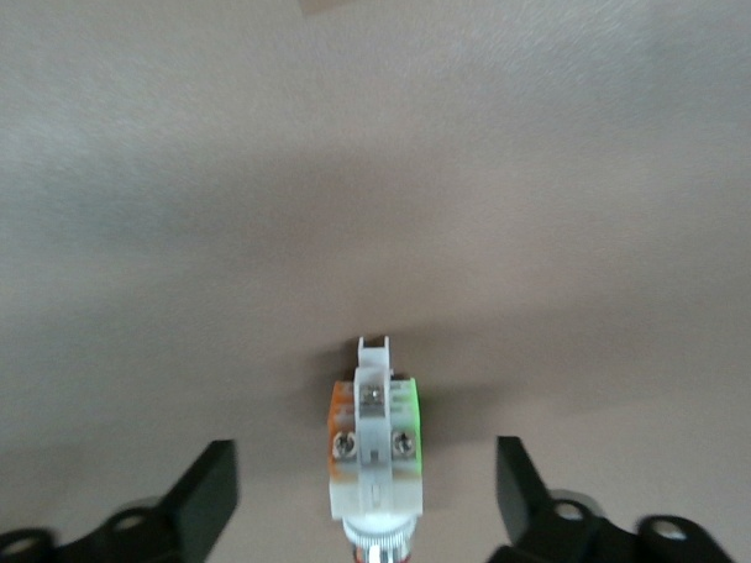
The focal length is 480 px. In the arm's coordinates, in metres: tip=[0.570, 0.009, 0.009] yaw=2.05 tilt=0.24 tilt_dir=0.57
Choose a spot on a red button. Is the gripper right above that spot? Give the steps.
Red button: pixel (373, 445)
Going straight down, the gripper lands at: (369, 452)
Error right in the image: about 0.003 m
Error up in the image: about 0.012 m
Image right, in the arm's axes = (cos(yaw), sin(yaw)) = (cos(2.05), sin(2.05)) = (-0.461, 0.887)
Image up, in the arm's axes = (-sin(yaw), cos(yaw)) = (-0.887, -0.461)
Move = error right * image right + error up * image up = 0.003 * (-0.461, 0.887) + 0.012 * (-0.887, -0.461) = (-0.012, -0.003) m
Goal = tip + move = (0.570, 0.009) + (-0.012, -0.003) = (0.558, 0.006) m
Distance to move = sqrt((-0.012)^2 + (-0.003)^2) = 0.012 m
Lined up (within 0.02 m)? 0.012 < 0.02, so yes
